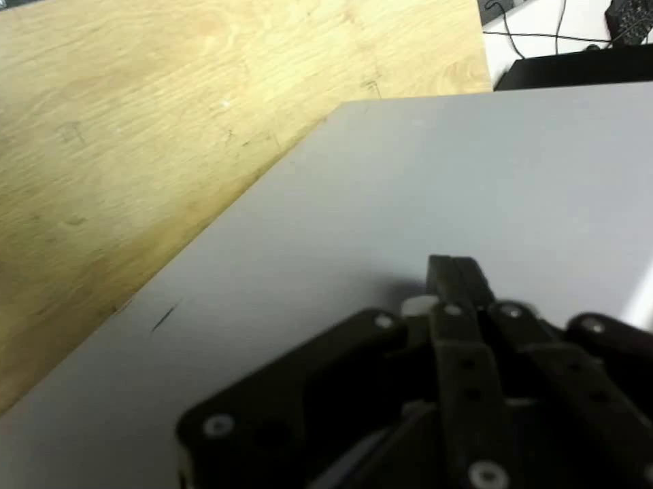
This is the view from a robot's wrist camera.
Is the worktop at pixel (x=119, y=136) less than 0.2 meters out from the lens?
No.
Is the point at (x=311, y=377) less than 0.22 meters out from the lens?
Yes.
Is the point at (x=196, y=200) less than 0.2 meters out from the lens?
No.
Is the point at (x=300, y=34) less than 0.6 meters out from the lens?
Yes.
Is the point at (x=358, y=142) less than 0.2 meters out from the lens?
No.
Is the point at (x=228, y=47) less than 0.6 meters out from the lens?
Yes.
